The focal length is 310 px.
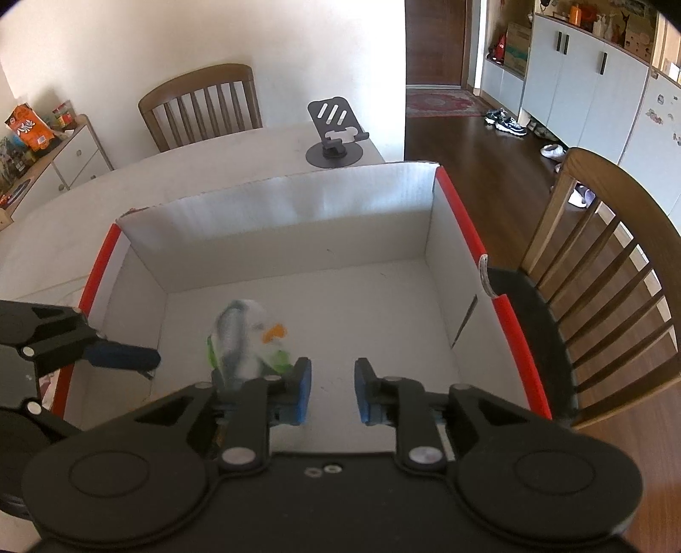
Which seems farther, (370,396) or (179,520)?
(370,396)

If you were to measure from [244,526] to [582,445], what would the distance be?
72 mm

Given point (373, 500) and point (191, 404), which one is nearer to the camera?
point (373, 500)

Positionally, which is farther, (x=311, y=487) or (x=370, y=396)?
(x=370, y=396)

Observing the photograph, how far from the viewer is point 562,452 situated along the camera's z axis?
0.172ft

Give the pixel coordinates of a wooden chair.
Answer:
[596, 264]

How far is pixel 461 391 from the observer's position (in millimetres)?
88

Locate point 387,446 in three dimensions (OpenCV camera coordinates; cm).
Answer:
(4.1, 11.0, 23.3)

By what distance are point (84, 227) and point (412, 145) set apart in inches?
75.16

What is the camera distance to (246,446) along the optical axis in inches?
2.47

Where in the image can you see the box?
(298, 204)

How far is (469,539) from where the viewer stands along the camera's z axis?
0.038 metres

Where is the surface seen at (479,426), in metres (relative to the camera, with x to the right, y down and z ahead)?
(0.035, 0.029, 0.068)

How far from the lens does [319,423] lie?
9.64 inches

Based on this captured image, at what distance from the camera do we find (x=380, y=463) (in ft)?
0.195

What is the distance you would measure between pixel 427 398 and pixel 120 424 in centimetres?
8.4

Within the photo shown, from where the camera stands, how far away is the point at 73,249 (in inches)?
18.27

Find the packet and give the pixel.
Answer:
(243, 336)

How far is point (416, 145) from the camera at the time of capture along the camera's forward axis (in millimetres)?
1864

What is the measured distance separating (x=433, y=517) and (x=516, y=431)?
0.109 feet

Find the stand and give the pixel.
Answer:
[336, 141]
